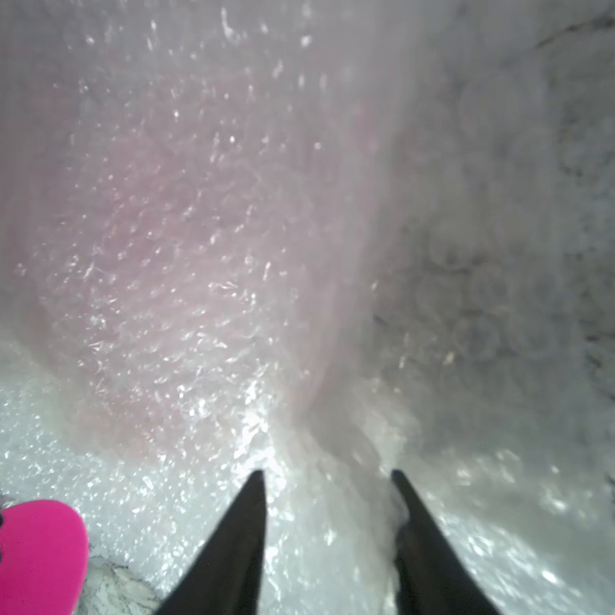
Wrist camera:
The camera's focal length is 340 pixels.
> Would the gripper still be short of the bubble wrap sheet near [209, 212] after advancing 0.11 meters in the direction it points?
No.
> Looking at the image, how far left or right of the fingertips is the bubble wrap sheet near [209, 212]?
Probably 4.0 centimeters to the left.
